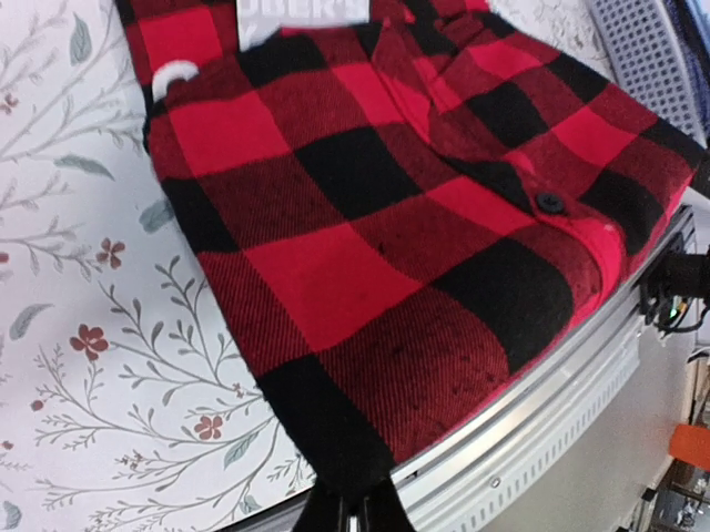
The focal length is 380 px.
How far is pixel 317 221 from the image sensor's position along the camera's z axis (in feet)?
0.416

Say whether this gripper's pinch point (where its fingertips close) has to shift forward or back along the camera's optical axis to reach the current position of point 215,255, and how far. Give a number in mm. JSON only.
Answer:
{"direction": "forward", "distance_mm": 23}

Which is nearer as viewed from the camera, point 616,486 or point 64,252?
point 64,252

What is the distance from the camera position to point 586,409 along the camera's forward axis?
32.8 centimetres

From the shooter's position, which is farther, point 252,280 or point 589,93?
point 589,93

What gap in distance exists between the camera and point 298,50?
16.9cm

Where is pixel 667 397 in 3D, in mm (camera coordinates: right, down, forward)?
(545, 235, 466)

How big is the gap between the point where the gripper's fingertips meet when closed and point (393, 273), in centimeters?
5.3

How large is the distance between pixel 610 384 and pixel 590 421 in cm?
5.1

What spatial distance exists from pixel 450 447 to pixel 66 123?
317 mm

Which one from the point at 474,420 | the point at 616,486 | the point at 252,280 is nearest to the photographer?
the point at 252,280

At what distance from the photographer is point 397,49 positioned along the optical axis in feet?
0.616

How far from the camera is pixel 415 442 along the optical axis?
0.079m

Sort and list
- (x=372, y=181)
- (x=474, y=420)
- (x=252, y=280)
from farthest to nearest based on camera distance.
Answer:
1. (x=474, y=420)
2. (x=372, y=181)
3. (x=252, y=280)

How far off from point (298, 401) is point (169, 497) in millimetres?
159

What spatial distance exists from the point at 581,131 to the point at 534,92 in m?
0.038

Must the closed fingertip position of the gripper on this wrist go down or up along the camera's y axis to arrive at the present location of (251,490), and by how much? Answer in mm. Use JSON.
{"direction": "down", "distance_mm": 83}

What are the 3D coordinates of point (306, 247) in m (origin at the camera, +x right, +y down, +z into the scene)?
(-0.014, -0.004, 0.119)

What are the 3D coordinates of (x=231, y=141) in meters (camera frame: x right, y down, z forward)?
(-0.049, -0.049, 0.144)

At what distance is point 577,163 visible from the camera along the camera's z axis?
0.161m

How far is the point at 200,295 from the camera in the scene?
0.178m

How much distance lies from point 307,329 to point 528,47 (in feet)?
0.780

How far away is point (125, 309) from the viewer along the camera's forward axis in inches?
6.38

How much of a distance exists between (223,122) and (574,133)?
177mm

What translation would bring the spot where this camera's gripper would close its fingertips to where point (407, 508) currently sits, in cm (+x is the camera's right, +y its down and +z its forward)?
(4.1, 13.0, 14.2)

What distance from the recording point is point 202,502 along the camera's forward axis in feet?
0.581

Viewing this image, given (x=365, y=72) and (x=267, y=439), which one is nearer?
(x=365, y=72)
